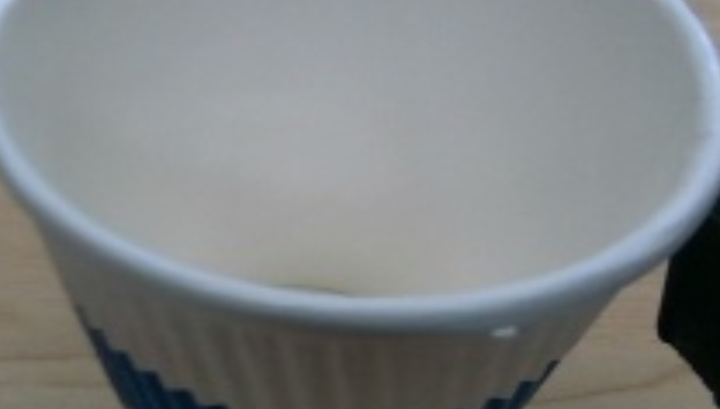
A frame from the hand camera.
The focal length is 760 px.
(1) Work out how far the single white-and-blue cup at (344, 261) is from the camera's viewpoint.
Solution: 15.5 cm, roughly.
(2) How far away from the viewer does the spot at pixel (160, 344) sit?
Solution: I'd say 6.4 cm.
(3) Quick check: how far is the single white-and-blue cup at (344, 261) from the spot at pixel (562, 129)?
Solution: The distance is about 5.9 cm.
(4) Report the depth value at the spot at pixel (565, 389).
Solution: Maybe 16.0 cm.
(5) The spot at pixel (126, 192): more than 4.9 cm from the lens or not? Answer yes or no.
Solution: Yes
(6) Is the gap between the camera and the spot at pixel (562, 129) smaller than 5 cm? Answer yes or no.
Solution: No
